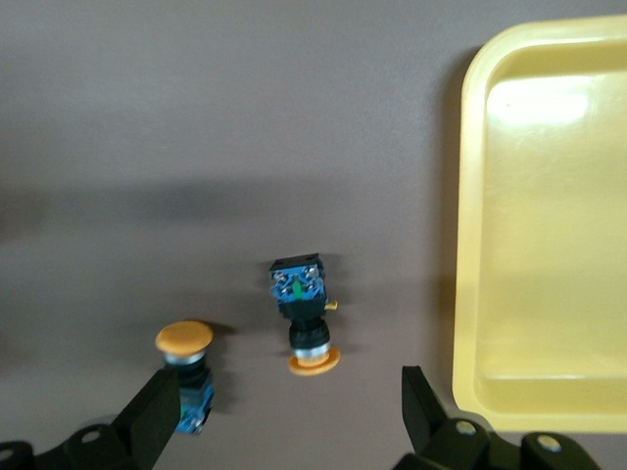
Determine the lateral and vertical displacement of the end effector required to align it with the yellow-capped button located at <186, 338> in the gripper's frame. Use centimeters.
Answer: left 8.1 centimeters, down 2.6 centimeters
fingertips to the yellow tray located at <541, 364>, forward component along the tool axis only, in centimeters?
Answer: approx. 11.2 centimeters
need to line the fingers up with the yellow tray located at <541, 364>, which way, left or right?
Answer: right
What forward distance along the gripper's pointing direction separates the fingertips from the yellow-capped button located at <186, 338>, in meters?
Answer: approx. 0.108 meters
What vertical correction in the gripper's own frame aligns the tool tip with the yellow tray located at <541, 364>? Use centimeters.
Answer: down 5.0 centimeters
